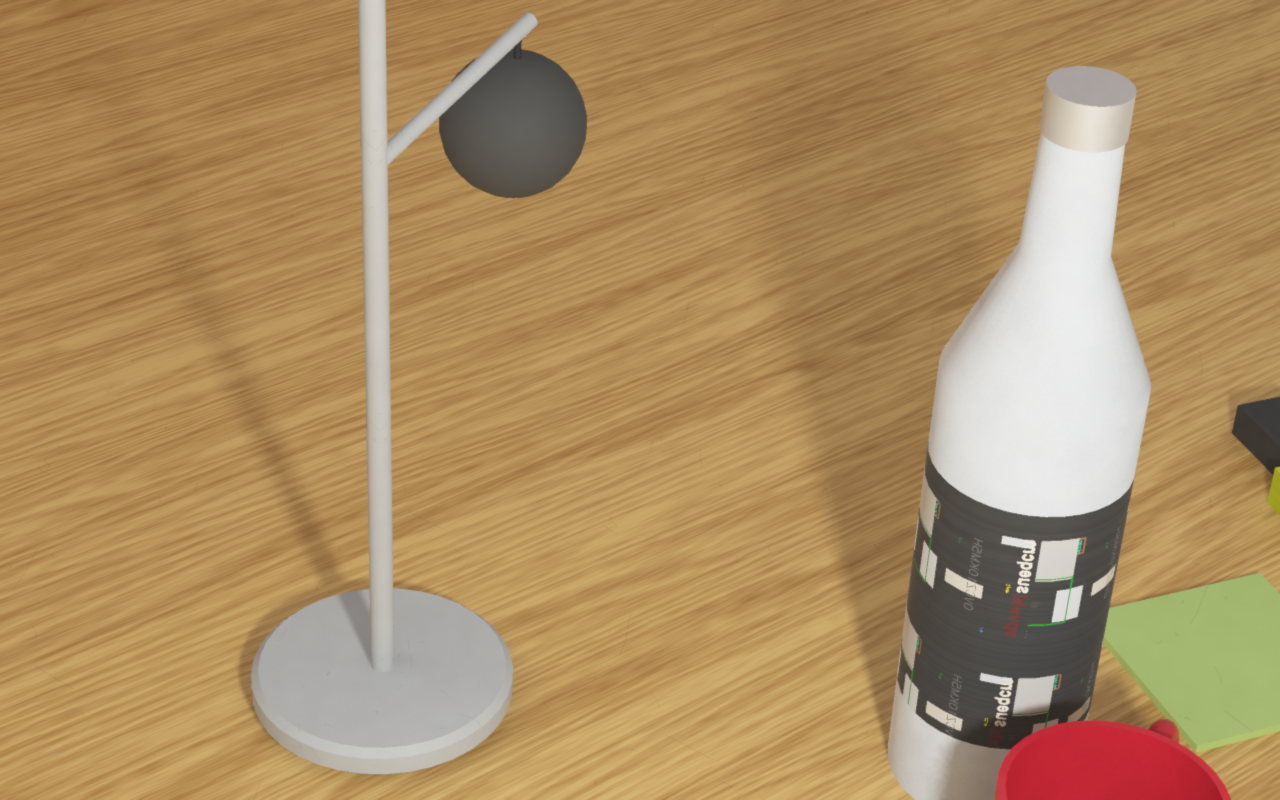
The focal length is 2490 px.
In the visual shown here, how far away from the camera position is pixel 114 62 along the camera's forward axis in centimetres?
147.7

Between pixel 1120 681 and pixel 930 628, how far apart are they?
0.481 ft

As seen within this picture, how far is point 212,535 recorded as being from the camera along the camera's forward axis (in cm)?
110.0

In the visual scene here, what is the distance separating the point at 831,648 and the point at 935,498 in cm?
16.2

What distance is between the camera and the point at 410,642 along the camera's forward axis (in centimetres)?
102.3

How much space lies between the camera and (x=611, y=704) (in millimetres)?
1018

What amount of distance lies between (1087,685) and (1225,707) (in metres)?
0.108

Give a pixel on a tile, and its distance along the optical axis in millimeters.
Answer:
(1206, 658), 1054 millimeters

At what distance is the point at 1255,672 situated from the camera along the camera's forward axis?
104.8cm

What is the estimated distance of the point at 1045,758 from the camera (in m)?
0.897

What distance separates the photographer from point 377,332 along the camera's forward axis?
3.006 ft

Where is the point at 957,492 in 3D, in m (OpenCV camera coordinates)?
(0.114, 0.033, 0.897)

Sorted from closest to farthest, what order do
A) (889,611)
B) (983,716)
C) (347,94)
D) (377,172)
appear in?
1. (377,172)
2. (983,716)
3. (889,611)
4. (347,94)

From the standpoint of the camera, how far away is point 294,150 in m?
1.397

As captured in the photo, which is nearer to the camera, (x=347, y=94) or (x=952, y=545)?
(x=952, y=545)

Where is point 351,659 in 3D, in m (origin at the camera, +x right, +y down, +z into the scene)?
(-0.117, 0.106, 1.013)

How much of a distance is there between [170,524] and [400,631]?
0.457ft

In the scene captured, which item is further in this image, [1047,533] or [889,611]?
[889,611]
